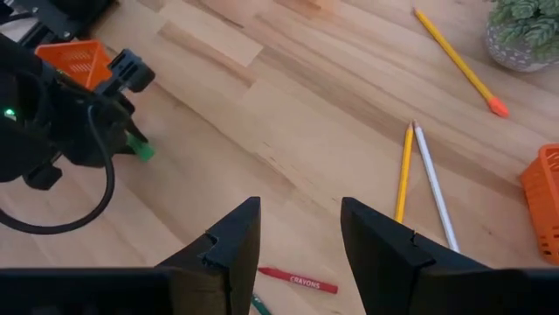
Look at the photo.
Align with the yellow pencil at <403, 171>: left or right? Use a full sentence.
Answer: To bring the tool in line with the yellow pencil at <403, 171>, nudge it right.
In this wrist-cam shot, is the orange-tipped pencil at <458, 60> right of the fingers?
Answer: Yes.
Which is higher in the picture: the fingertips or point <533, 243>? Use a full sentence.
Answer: The fingertips are higher in the picture.
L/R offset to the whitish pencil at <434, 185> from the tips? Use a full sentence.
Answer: To be in line with the whitish pencil at <434, 185>, the fingertips should slide 15.9 cm right.
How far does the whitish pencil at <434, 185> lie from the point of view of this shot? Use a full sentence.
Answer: The camera is separated from the whitish pencil at <434, 185> by 30.4 cm.
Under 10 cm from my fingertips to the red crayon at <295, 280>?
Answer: No.
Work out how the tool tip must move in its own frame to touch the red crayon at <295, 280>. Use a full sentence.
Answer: The TCP reaches the red crayon at <295, 280> after a tool-frame translation of 0.9 cm right, 17.3 cm down and 14.3 cm forward.
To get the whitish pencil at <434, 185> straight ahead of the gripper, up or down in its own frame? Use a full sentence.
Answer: For pointing at the whitish pencil at <434, 185>, the required vertical shift in the tool frame is down.
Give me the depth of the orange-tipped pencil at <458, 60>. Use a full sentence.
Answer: The camera sees the orange-tipped pencil at <458, 60> at a depth of 34.1 cm.
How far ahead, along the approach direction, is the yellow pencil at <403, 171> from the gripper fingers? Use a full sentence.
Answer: The fingertips would draw level with the yellow pencil at <403, 171> after a forward move of 19.6 cm.
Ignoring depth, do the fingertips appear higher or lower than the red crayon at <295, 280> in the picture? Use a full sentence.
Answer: The fingertips are higher in the picture.
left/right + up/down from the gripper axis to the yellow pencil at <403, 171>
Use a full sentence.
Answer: The in-plane displacement from the gripper axis to the yellow pencil at <403, 171> amounts to 13.1 cm right and 6.8 cm down.
